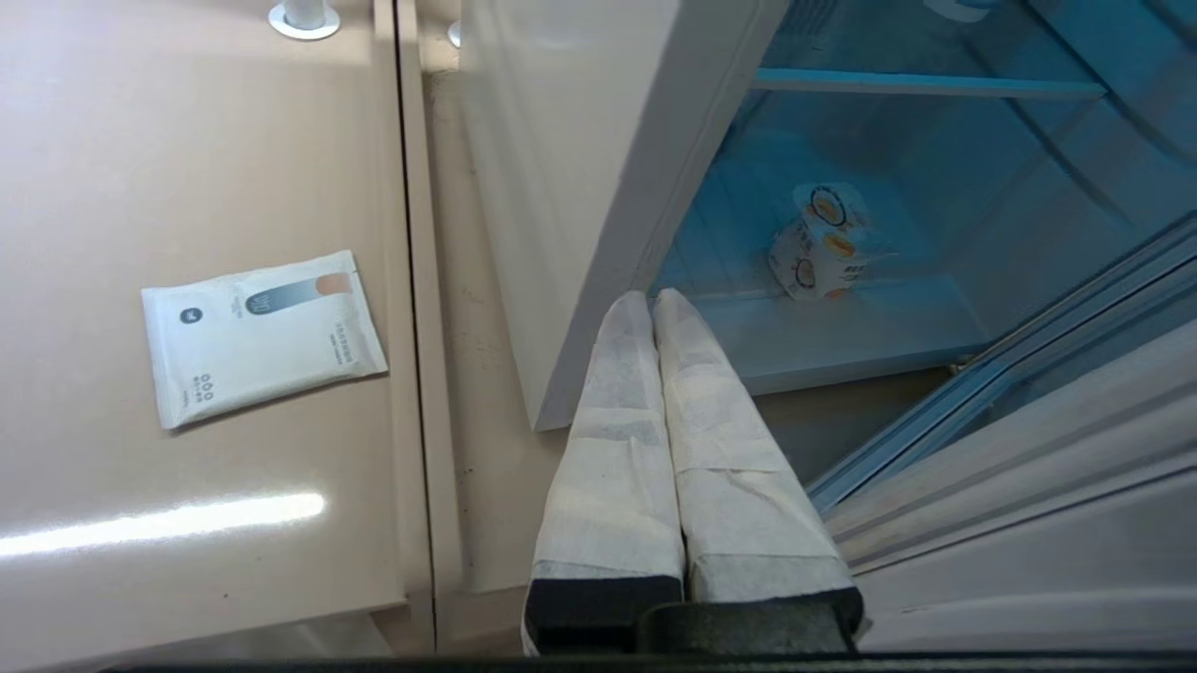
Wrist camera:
Prompt: depth from camera for the white packet at pixel x=261, y=333
Measure in cm. Format: JSON
Response: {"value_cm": 38.7}

Prompt: The cup at pixel x=823, y=248 less wide than 5 cm? Format: JSON
Response: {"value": false}

Prompt: What's the depth of the cup at pixel x=823, y=248 in this frame in cm? Format: JSON
Response: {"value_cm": 38.7}

